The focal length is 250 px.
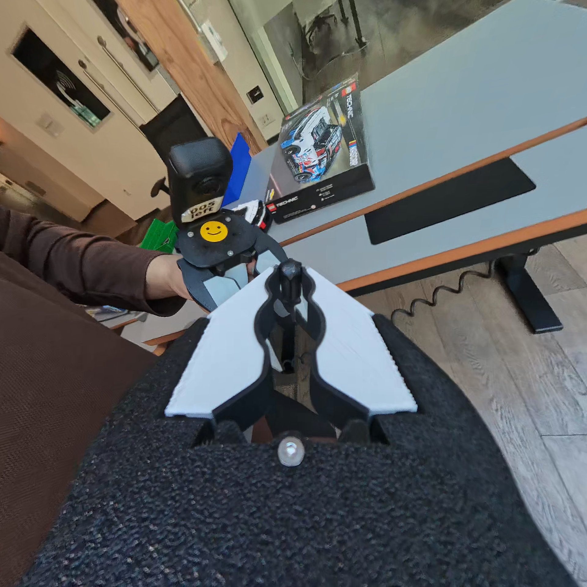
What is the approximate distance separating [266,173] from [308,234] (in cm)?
41.1

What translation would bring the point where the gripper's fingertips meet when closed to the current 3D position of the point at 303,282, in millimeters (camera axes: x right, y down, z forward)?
(6, 8, -20)

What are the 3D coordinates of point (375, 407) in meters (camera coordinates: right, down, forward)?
(0.021, 0.030, 0.064)

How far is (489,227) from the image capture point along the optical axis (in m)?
0.381

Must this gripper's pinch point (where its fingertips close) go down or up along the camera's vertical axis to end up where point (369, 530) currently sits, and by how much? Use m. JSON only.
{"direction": "down", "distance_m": 0.054}

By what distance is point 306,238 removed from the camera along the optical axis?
1.919 feet

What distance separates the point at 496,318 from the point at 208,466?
1.207 metres

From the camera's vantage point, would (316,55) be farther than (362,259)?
Yes

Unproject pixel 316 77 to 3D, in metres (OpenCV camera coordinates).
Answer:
(0.332, -3.103, 3.543)

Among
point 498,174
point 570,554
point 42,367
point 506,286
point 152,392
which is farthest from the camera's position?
point 506,286

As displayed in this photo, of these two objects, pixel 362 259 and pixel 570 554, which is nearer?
pixel 362 259

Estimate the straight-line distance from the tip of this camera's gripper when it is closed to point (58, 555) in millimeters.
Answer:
132

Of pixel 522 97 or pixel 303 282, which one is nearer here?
pixel 303 282

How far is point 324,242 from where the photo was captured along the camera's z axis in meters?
0.548

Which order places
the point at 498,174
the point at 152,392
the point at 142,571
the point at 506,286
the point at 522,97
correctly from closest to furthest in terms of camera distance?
the point at 142,571 < the point at 152,392 < the point at 498,174 < the point at 522,97 < the point at 506,286

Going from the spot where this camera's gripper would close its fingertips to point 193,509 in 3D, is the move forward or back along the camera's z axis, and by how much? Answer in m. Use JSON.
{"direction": "back", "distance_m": 0.109}

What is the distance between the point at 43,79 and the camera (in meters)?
2.632

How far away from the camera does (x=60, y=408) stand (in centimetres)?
18.4

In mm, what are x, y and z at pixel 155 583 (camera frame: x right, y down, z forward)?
(-20, 43, 36)

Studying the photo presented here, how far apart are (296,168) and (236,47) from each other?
280.5 centimetres

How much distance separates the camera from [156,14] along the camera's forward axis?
935 millimetres

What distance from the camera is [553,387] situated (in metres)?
0.781

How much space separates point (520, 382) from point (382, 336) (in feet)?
3.516

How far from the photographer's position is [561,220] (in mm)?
345

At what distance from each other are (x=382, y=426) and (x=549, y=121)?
64.2 cm

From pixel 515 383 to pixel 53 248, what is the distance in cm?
122.2

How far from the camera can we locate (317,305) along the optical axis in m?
0.102
